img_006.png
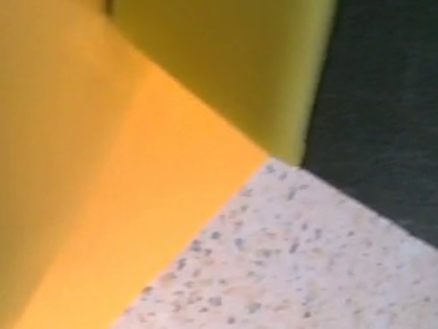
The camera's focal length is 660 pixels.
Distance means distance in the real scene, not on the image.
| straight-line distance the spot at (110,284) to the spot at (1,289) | 2.5 cm |
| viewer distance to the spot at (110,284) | 12.4 cm |
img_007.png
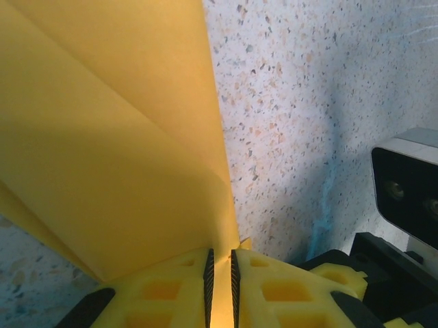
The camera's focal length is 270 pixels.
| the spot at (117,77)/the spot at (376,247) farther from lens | The spot at (376,247) |
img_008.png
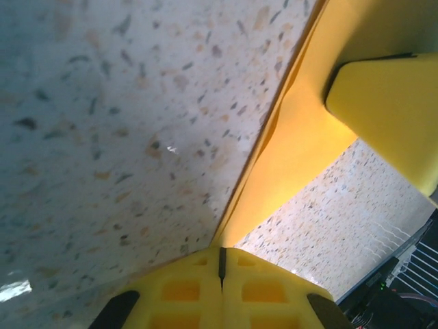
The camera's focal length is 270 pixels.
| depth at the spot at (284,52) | 6.8 cm |
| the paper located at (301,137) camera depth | 9.1 cm |
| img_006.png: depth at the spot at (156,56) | 9.8 cm |
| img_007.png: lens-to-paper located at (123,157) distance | 6.7 cm |
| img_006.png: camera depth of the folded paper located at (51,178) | 10.5 cm |
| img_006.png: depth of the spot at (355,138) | 8.5 cm |
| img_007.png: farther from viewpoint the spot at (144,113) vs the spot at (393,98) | The spot at (393,98) |
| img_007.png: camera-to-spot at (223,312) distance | 10.6 cm |
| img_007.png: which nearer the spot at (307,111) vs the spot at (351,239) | The spot at (307,111) |
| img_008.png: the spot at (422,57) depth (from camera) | 6.8 cm |
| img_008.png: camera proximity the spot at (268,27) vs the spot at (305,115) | The spot at (268,27) |
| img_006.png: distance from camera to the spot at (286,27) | 8.2 cm |
